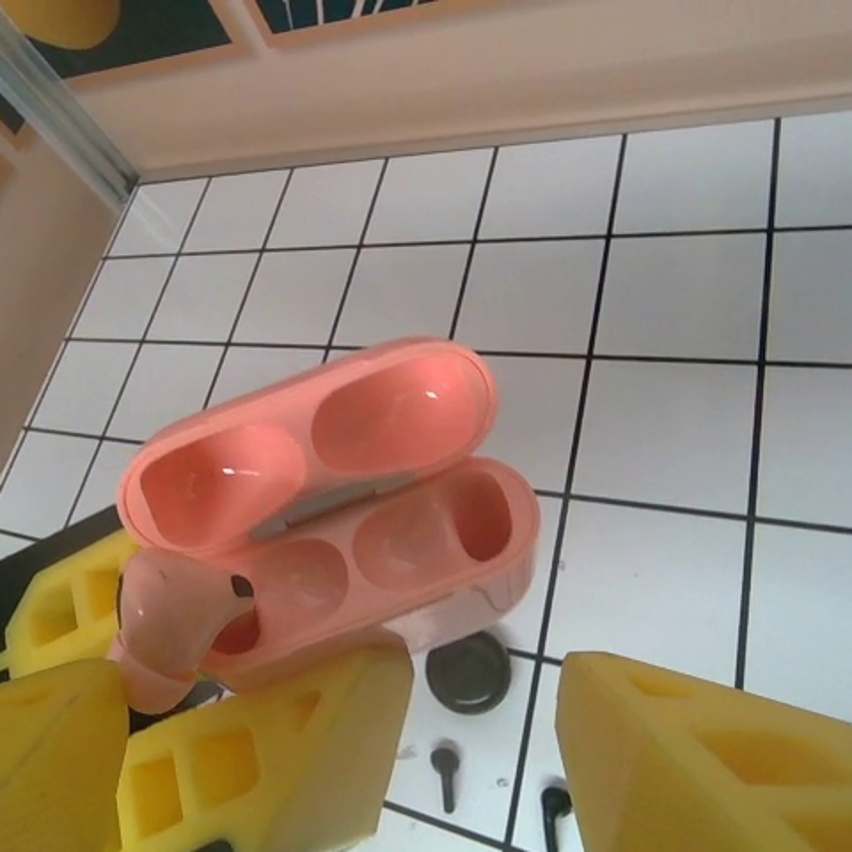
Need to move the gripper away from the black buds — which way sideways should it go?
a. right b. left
b. left
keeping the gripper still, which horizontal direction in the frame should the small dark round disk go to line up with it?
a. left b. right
a. left
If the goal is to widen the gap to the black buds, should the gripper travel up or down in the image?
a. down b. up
b. up
